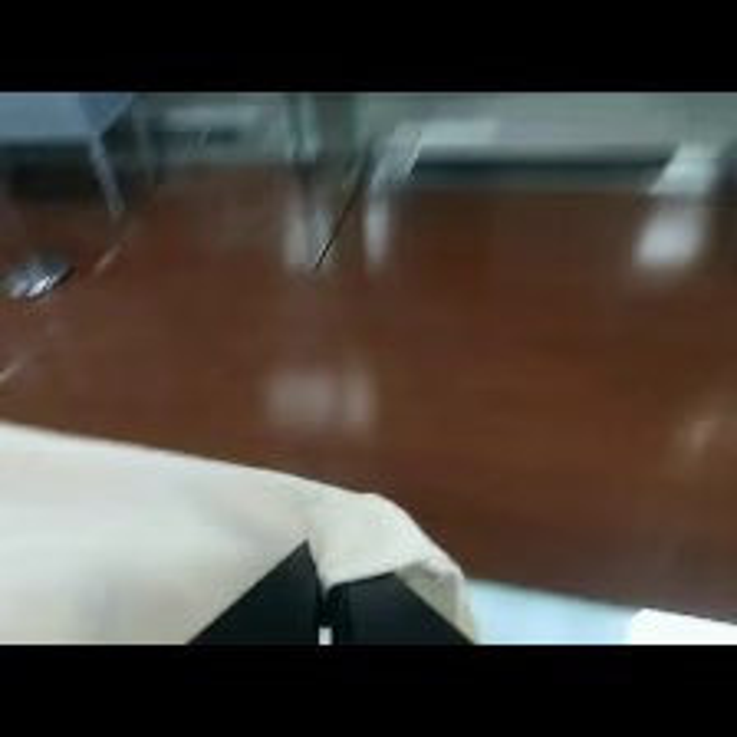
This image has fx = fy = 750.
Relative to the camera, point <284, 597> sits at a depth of 15.1 cm.
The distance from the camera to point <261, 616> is 14.2 cm.
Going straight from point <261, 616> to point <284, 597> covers 1.1 cm.
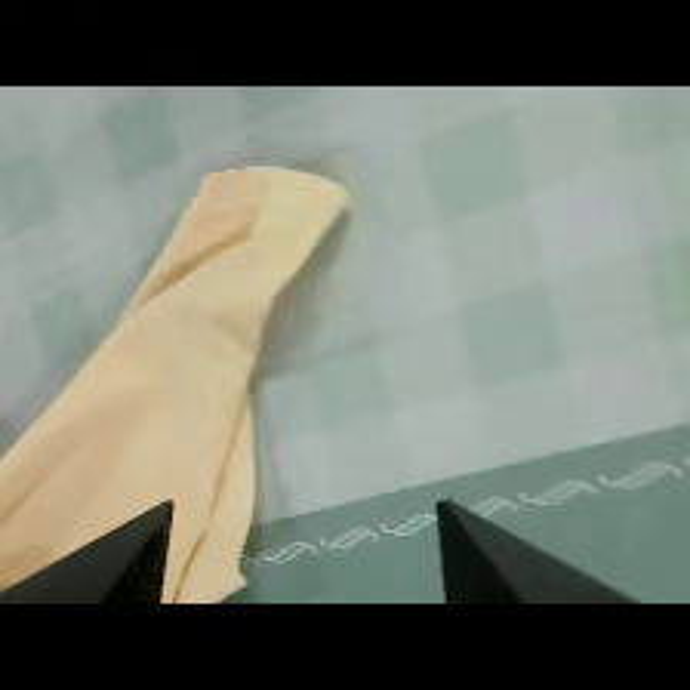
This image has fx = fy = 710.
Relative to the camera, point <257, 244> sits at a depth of 36.5 cm.
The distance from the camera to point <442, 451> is 35.7 cm.
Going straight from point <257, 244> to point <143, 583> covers 23.1 cm.
